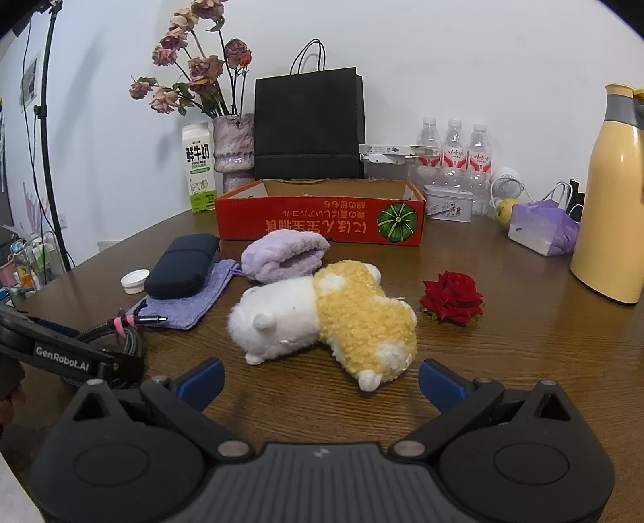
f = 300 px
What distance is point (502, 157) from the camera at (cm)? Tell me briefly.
58.2 centimetres, roughly.
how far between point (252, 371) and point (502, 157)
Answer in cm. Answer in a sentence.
That's roughly 72.4 centimetres.
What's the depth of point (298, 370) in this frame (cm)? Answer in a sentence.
Point (298, 370) sits about 20.9 centimetres away.
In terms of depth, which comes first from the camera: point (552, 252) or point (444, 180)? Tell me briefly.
point (552, 252)
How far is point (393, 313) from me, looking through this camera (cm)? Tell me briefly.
About 18.0 centimetres from the camera.
